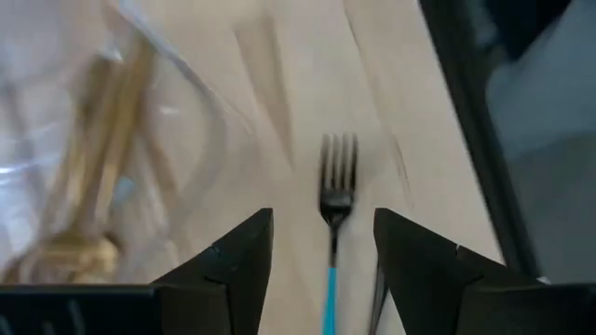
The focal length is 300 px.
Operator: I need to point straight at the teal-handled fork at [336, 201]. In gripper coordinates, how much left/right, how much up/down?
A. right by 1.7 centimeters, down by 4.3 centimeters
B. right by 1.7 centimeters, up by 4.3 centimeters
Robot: A
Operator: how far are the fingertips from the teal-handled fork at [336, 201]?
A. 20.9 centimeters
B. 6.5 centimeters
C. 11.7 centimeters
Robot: C
